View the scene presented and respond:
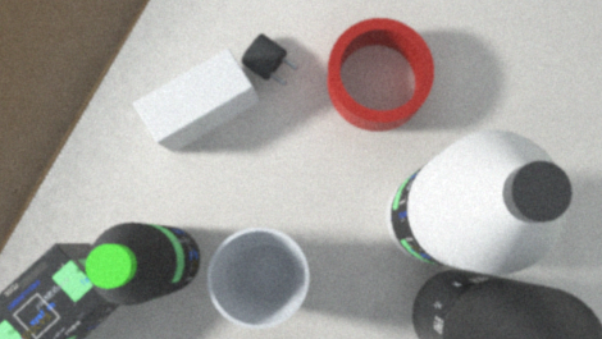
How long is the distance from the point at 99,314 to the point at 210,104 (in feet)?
0.664

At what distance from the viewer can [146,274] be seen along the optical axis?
0.471 meters

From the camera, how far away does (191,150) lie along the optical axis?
2.014 feet

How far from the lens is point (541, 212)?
0.288m

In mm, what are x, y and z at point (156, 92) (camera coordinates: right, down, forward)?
(-122, -66, 559)

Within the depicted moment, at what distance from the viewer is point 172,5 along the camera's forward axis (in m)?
0.631

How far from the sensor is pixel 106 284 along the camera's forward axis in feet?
1.453

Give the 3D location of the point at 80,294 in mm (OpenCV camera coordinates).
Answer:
(-176, 101, 526)

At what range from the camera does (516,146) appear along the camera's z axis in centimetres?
34.5

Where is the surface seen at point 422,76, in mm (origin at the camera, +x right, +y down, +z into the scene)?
(112, -86, 569)

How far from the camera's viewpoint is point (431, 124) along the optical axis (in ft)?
1.997

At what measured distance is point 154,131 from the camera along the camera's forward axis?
21.87 inches

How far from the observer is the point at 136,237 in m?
0.478
